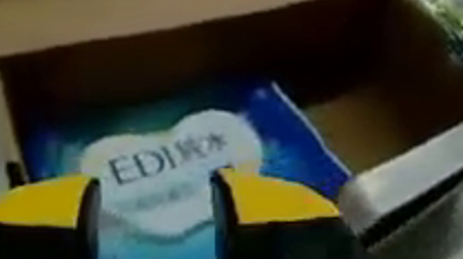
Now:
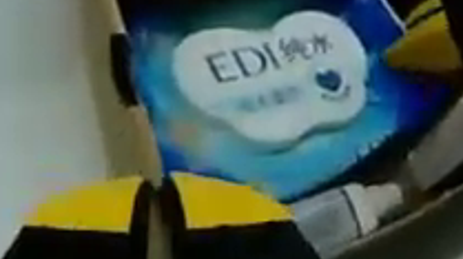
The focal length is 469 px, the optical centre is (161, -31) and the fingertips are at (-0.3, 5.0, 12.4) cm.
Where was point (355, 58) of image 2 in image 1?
[250, 152]
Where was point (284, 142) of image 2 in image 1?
[176, 235]
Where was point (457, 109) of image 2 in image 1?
[347, 193]
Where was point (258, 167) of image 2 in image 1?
[153, 256]
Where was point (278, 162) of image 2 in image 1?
[171, 252]
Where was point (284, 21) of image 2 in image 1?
[184, 122]
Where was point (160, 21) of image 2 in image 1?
[68, 128]
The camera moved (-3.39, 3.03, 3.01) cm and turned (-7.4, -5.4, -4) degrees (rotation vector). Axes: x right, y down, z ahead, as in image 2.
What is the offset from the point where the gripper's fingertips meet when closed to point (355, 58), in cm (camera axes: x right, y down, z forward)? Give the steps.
In image 1: (250, 152)
Lens distortion: too large to triangulate
Estimated depth ≈ 23.8 cm
Right of the camera ≈ 10.6 cm
Down from the camera ≈ 4.9 cm
Offset = (right, down, depth) − fingertips = (10.6, 4.9, 23.8) − (-0.3, 5.0, 12.4) = (10.9, -0.1, 11.4) cm
Between the fingers? no
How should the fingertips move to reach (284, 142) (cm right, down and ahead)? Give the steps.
In image 1: (176, 235)
Lens distortion: too large to triangulate
Estimated depth ≈ 19.6 cm
Right of the camera ≈ 5.6 cm
Down from the camera ≈ 7.8 cm
Offset = (right, down, depth) − fingertips = (5.6, 7.8, 19.6) − (-0.3, 5.0, 12.4) = (5.9, 2.8, 7.2) cm
Between the fingers? no
